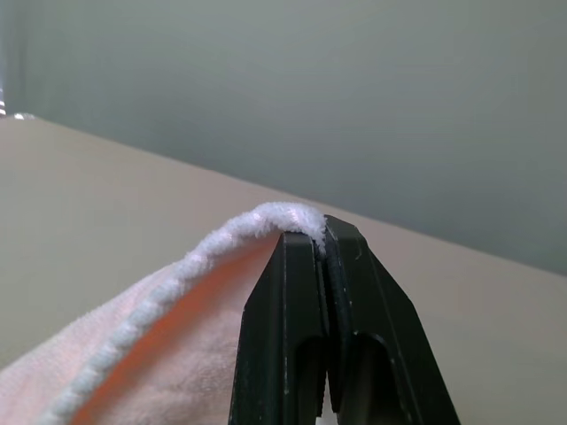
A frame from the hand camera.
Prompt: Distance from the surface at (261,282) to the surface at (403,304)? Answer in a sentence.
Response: The distance separating the surface at (403,304) and the surface at (261,282) is roughly 0.028 m.

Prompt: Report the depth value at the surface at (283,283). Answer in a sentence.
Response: The camera is separated from the surface at (283,283) by 0.068 m.

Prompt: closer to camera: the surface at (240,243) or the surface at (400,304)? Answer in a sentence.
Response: Weighing the surface at (240,243) against the surface at (400,304) for camera distance, the nearer is the surface at (400,304).

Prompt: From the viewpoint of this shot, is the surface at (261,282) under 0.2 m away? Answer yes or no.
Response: yes

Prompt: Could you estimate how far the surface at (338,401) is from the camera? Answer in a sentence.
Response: From where the picture was taken, the surface at (338,401) is about 0.066 m away.

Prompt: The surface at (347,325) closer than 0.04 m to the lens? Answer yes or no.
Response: no

